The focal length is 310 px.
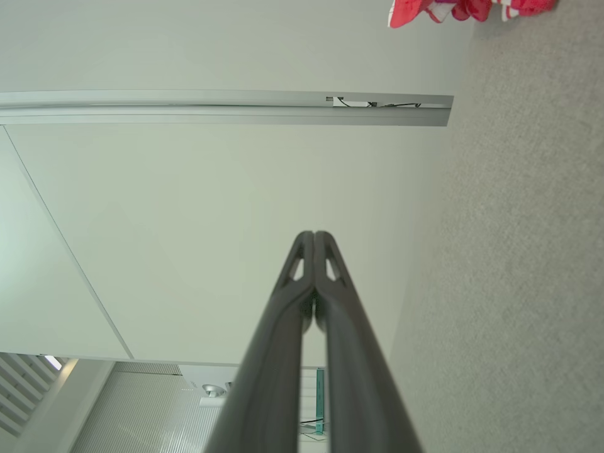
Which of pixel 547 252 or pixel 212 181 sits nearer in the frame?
pixel 547 252

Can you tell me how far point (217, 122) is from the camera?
667 millimetres

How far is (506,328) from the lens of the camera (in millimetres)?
211

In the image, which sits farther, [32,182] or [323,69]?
[32,182]

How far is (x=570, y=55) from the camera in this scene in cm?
15.5

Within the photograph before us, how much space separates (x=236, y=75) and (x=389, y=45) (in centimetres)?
29.6

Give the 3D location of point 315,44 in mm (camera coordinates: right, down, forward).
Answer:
(25, -338, 564)

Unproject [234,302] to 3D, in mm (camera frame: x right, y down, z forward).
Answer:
(-219, 246, 1015)

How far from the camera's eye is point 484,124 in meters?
0.25

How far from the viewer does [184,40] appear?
57.6cm

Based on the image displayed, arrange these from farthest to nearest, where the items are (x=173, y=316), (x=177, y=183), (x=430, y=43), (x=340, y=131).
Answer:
1. (x=173, y=316)
2. (x=177, y=183)
3. (x=340, y=131)
4. (x=430, y=43)

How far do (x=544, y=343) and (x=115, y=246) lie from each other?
0.99 metres

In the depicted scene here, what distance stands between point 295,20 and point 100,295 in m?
1.00

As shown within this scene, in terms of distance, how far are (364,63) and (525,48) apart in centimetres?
42.6

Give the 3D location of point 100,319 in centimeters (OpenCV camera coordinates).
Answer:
(-70.9, 33.0, 111.0)

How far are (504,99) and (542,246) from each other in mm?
119

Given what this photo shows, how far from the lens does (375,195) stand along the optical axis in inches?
29.37

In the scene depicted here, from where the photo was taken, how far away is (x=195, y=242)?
34.37 inches

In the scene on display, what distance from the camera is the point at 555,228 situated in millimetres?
167

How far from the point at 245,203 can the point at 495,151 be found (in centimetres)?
62.6

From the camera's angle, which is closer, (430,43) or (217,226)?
(430,43)

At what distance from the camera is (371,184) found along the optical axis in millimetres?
728

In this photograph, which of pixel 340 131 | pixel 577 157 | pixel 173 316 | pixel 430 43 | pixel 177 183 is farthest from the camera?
pixel 173 316
